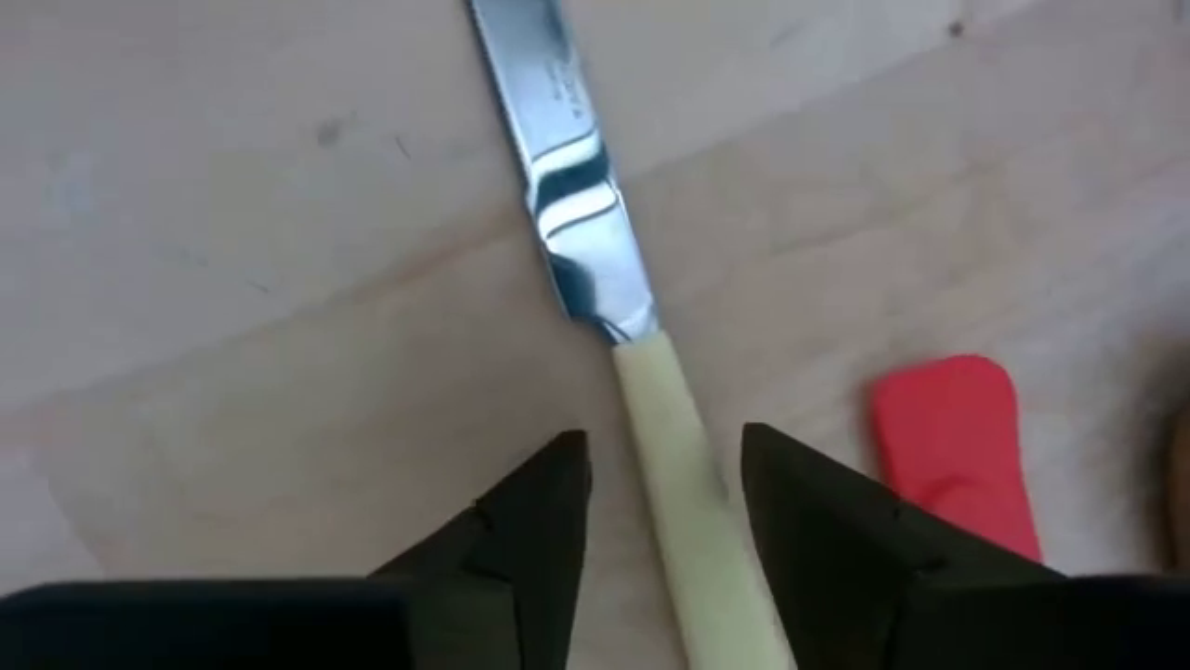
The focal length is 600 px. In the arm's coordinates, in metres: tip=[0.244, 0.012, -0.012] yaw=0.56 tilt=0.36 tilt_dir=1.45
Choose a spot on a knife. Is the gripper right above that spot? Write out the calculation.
Knife: at (623, 354)
Where the gripper would land: (655, 447)
Error right in the image ≈ -0.006 m
Error up in the image ≈ 0.017 m
Image right, in the arm's axes = (cos(yaw), sin(yaw)) = (cos(0.56), sin(0.56)) = (0.847, 0.531)
Image up, in the arm's axes = (-sin(yaw), cos(yaw)) = (-0.531, 0.847)
Move = error right × image right + error up × image up = -0.006 × (0.847, 0.531) + 0.017 × (-0.531, 0.847) = (-0.014, 0.011) m
Target = tip + move = (0.244, 0.012) + (-0.014, 0.011) = (0.230, 0.023) m
Length of the move = √((-0.014)² + 0.011²) = 0.018 m
Lined up (within 0.02 m)? 0.018 < 0.02, so yes
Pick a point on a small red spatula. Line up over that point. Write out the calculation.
Small red spatula: at (952, 447)
Where the gripper would land: (655, 447)
Error right in the image ≈ 0.056 m
Error up in the image ≈ -0.001 m
Image right, in the arm's axes = (cos(yaw), sin(yaw)) = (cos(0.56), sin(0.56)) = (0.847, 0.531)
Image up, in the arm's axes = (-sin(yaw), cos(yaw)) = (-0.531, 0.847)
Move = error right × image right + error up × image up = 0.056 × (0.847, 0.531) + (-0.001) × (-0.531, 0.847) = (0.048, 0.029) m
Target = tip + move = (0.244, 0.012) + (0.048, 0.029) = (0.292, 0.041) m
Length of the move = √(0.048² + 0.029²) = 0.056 m
Lined up already (within 0.02 m)? 0.056 ≥ 0.02, so no
